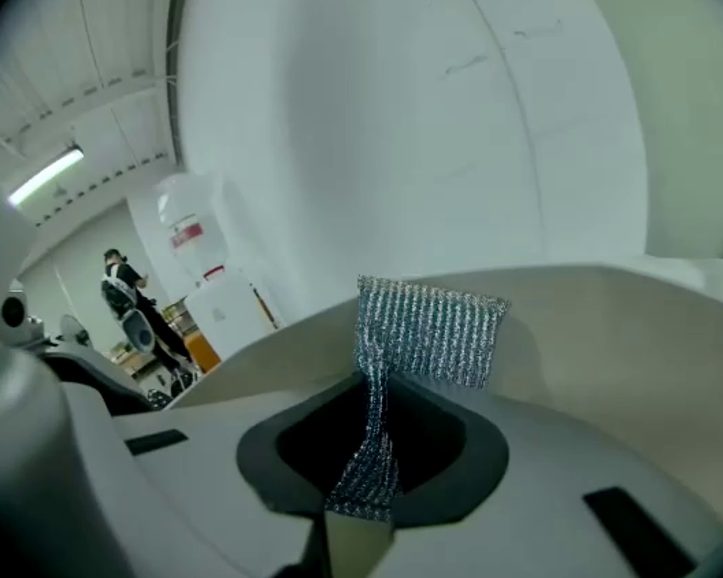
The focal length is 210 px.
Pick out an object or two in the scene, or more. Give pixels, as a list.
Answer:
- scrubber (433,332)

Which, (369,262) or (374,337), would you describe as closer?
(374,337)

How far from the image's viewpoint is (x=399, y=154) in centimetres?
20.7

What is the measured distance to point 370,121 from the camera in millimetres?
206

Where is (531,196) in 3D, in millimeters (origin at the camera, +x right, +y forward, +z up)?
(149, 137, 80)

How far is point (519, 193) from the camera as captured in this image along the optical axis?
144mm

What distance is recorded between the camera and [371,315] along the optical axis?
120mm

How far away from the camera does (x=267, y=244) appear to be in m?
0.728

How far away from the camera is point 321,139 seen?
10.95 inches

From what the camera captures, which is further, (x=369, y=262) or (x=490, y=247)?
(x=369, y=262)

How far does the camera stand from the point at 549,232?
140mm

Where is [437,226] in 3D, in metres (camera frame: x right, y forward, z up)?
(0.088, 0.224, 0.073)

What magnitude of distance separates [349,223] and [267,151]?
0.306 metres

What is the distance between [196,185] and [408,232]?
1056mm

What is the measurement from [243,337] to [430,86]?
3.638 ft

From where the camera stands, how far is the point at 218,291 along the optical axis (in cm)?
85.3

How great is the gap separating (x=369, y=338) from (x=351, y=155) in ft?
0.841

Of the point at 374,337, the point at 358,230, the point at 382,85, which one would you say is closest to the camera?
the point at 374,337
